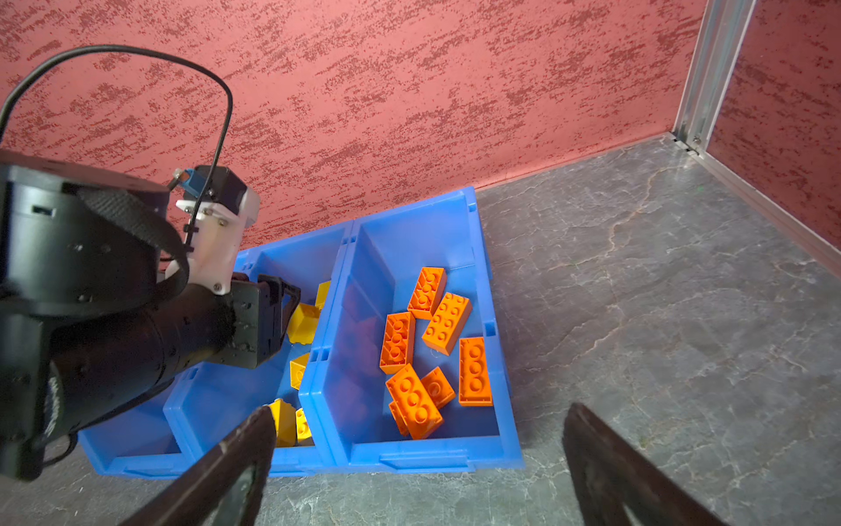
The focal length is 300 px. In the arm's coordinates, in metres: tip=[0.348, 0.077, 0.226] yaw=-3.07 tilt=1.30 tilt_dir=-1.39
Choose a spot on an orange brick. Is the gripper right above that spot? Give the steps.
Orange brick: pixel (422, 417)
Where the gripper would land: (512, 521)
Error right in the image ≈ -0.063 m
Error up in the image ≈ 0.072 m
Image right, in the arm's axes = (cos(yaw), sin(yaw)) = (cos(-3.07), sin(-3.07)) = (-0.997, -0.072)
Image up, in the arm's axes = (-sin(yaw), cos(yaw)) = (0.072, -0.997)
Move = error right × image right + error up × image up = -0.063 × (-0.997, -0.072) + 0.072 × (0.072, -0.997) = (0.068, -0.067) m
Goal = tip + move = (0.348, 0.077) + (0.068, -0.067) = (0.416, 0.010) m
Distance to move = √(0.068² + (-0.067)²) = 0.095 m
Lined up (within 0.02 m)? 0.095 ≥ 0.02, so no
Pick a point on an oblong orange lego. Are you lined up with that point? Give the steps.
Oblong orange lego: pixel (430, 286)
Where the gripper would land: (512, 521)
Error right in the image ≈ -0.046 m
Error up in the image ≈ 0.219 m
Image right, in the arm's axes = (cos(yaw), sin(yaw)) = (cos(-3.07), sin(-3.07)) = (-0.997, -0.072)
Image up, in the arm's axes = (-sin(yaw), cos(yaw)) = (0.072, -0.997)
Move = error right × image right + error up × image up = -0.046 × (-0.997, -0.072) + 0.219 × (0.072, -0.997) = (0.062, -0.215) m
Goal = tip + move = (0.348, 0.077) + (0.062, -0.215) = (0.410, -0.138) m
Distance to move = √(0.062² + (-0.215)²) = 0.224 m
Lined up (within 0.02 m)? 0.224 ≥ 0.02, so no
